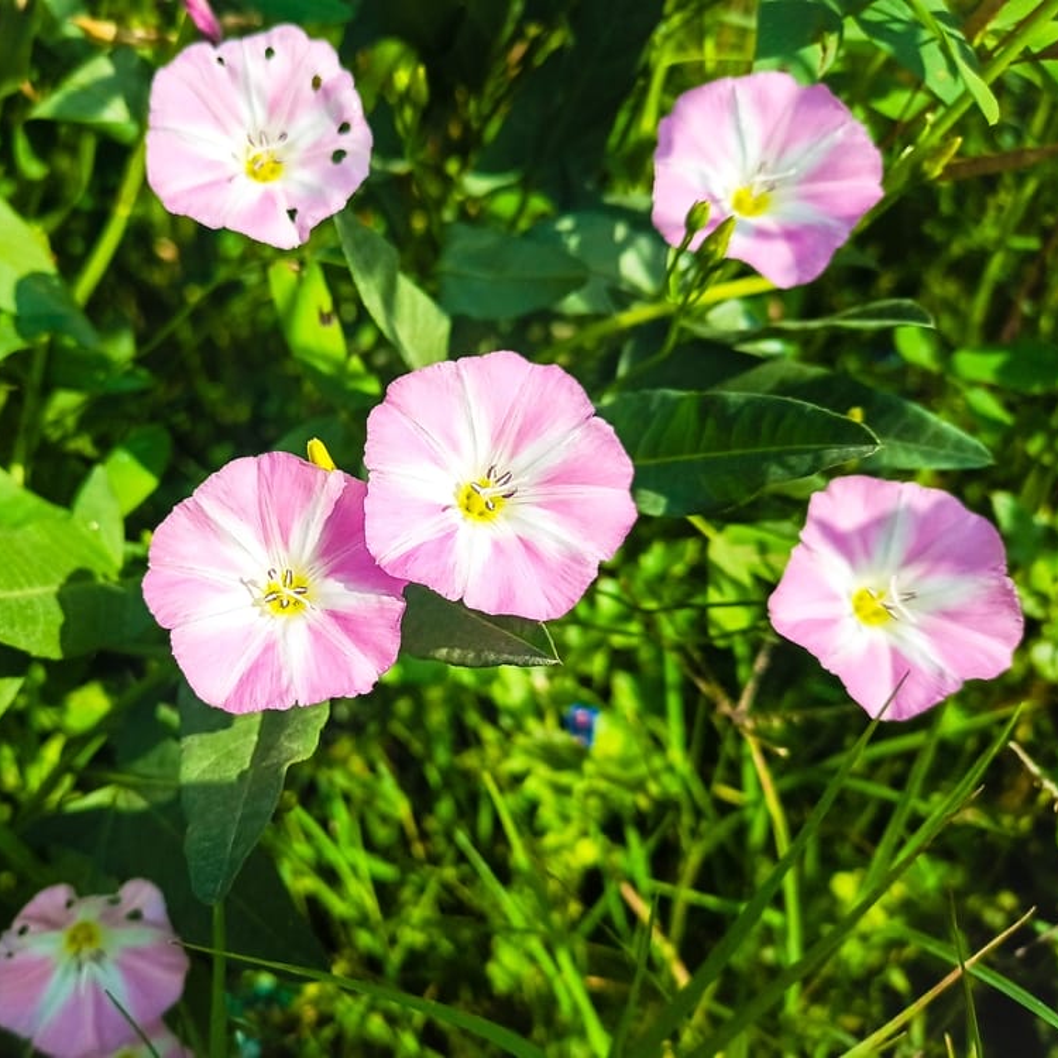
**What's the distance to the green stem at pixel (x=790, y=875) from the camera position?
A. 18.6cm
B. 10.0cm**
A

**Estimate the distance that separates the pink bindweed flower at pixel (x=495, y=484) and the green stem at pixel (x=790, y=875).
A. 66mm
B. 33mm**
A

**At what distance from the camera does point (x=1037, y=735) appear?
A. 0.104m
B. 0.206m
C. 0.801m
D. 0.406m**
B

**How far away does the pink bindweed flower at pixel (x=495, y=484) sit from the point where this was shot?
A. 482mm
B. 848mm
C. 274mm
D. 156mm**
D

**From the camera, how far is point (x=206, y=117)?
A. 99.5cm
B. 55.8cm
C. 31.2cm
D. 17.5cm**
D

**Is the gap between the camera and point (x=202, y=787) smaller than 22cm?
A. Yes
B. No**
A

